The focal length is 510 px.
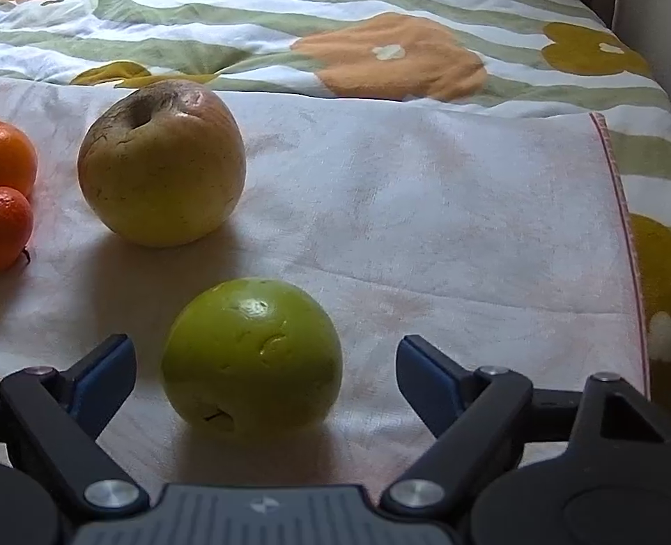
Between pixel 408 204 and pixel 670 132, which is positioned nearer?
pixel 408 204

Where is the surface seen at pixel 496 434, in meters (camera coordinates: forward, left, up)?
(0.077, -0.026, -0.026)

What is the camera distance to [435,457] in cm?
7.2

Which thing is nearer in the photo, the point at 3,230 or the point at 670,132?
the point at 3,230

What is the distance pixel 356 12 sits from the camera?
0.814m

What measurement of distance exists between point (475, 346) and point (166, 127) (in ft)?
0.475

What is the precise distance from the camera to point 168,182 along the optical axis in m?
0.185

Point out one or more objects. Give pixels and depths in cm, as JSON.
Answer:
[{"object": "green fruit", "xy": [252, 355], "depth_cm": 12.3}]

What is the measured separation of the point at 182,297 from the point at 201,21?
2.448 ft

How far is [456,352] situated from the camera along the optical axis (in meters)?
0.193

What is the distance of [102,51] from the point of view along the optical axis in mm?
736

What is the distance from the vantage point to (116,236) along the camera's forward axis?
22.4 centimetres

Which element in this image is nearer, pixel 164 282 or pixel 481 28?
pixel 164 282

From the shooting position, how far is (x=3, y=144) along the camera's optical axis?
0.209m

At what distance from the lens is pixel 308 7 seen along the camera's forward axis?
2.708 ft

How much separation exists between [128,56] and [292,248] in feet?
2.191

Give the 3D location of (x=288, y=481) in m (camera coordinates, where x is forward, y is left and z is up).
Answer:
(0.160, 0.014, -0.069)

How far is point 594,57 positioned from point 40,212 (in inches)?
33.14
